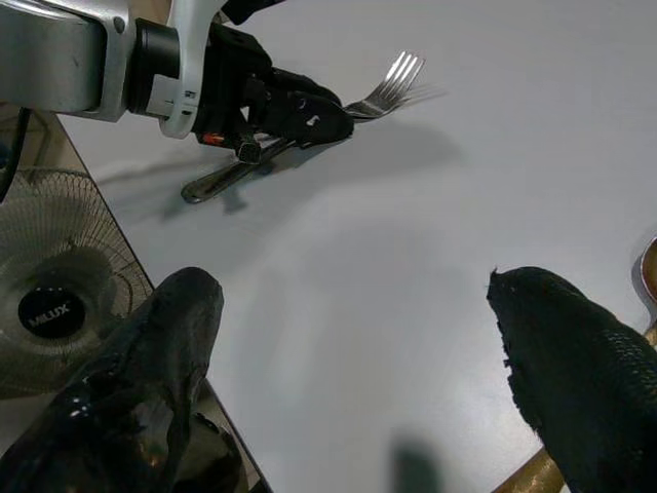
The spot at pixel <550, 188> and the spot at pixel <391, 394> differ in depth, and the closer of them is the spot at pixel <391, 394>.
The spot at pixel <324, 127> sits 0.268m from the camera.
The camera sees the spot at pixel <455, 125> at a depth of 0.277m.
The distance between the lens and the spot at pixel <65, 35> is 0.171m.
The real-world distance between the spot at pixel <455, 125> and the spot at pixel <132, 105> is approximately 0.194m.
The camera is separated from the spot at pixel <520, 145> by 0.256m.
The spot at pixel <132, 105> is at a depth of 0.206m.
